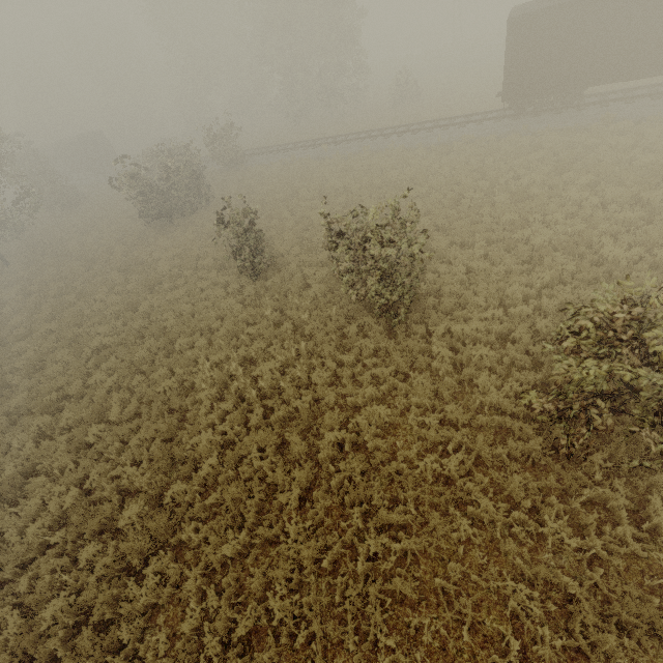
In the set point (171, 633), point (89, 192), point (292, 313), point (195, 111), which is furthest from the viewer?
point (195, 111)

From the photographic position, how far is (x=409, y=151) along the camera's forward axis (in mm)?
21125

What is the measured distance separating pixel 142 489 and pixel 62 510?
2.71 metres

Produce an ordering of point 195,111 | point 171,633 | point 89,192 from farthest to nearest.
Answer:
1. point 195,111
2. point 89,192
3. point 171,633

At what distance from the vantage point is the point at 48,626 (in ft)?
22.3

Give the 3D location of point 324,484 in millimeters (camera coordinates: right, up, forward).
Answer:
(-155, -3507, 7609)

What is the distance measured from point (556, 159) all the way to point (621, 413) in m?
14.2

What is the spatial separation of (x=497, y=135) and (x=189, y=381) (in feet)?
69.9

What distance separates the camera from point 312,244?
16.0 meters

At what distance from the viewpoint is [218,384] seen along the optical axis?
33.7ft

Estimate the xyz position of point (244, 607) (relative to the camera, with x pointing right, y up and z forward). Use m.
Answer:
(-1.64, -5.24, 6.29)

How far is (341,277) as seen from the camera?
10359mm

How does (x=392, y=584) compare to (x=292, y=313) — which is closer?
(x=392, y=584)

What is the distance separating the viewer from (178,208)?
24.1 m

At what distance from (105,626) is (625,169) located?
22.2 m

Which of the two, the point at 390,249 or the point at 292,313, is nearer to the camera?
the point at 390,249

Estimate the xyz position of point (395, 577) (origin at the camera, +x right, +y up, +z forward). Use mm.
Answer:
(1161, -4482, 6039)

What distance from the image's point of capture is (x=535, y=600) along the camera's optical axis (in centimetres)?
527

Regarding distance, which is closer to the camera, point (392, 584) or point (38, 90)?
point (392, 584)

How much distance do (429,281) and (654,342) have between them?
7063 millimetres

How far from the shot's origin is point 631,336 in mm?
5371
